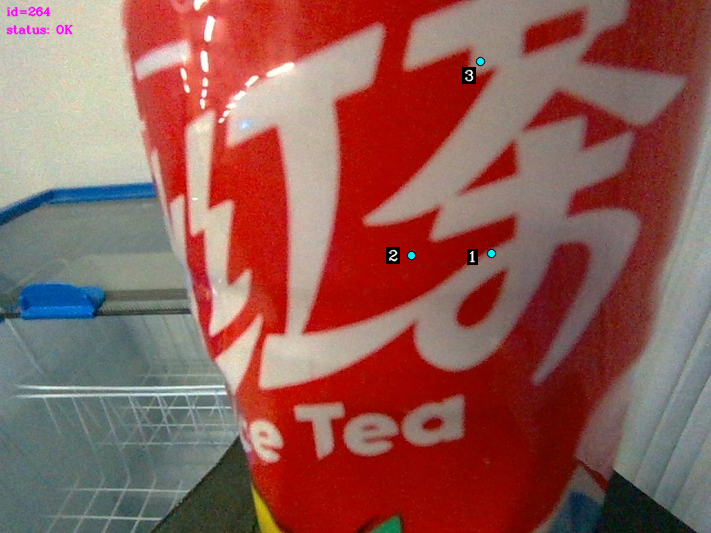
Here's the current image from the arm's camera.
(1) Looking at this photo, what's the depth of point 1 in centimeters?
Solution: 6.7 centimeters
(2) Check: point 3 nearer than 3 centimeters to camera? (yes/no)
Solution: No
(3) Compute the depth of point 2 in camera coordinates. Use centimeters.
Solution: 6.6 centimeters
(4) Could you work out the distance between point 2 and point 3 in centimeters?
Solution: 2.8 centimeters
